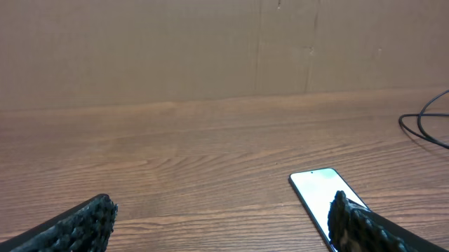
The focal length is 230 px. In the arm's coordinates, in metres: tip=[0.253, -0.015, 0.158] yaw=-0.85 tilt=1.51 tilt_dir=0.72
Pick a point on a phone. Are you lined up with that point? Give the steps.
Phone: pixel (317, 184)
Where the gripper would land if it went straight down: below the picture
Offset right in the picture ≈ 0.132 m
Offset up in the picture ≈ 0.177 m
Picture right, in the arm's axes = (cos(yaw), sin(yaw)) = (cos(-0.85), sin(-0.85)) = (0.660, -0.751)
Picture up, in the arm's axes = (-sin(yaw), cos(yaw)) = (0.751, 0.660)
Move = offset right · picture right + offset up · picture up = 0.132 · (0.660, -0.751) + 0.177 · (0.751, 0.660) = (0.220, 0.018) m
New position = tip + move = (0.253, -0.015) + (0.220, 0.018) = (0.473, 0.003) m
Distance to move = √(0.220² + 0.018²) = 0.221 m
Lined up (within 0.02 m)? 0.221 ≥ 0.02, so no
